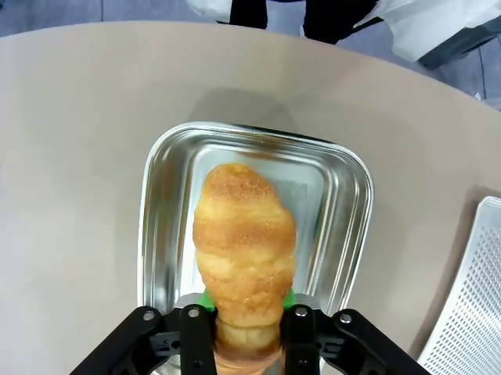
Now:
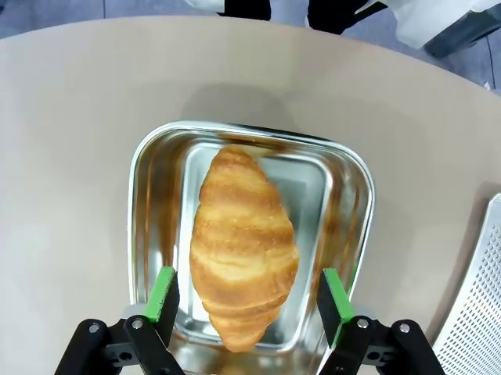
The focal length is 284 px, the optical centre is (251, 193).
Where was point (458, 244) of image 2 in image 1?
[449, 245]
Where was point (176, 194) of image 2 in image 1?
[184, 194]
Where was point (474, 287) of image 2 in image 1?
[465, 286]
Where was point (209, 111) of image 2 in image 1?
[217, 115]
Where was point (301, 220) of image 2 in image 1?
[302, 220]
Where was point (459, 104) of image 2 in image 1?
[451, 113]
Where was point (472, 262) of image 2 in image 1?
[462, 263]
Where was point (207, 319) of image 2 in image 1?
hidden
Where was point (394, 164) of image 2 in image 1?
[389, 168]
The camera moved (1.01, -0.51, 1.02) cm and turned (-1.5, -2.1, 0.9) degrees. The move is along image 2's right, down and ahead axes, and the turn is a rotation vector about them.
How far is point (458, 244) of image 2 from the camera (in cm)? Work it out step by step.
Match in image 1: (449, 245)
Lens distortion: too large to triangulate
Estimated depth ≈ 19.1 cm
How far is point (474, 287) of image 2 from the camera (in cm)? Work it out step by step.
Match in image 1: (465, 286)
Lens distortion: too large to triangulate
Estimated depth ≈ 19.7 cm
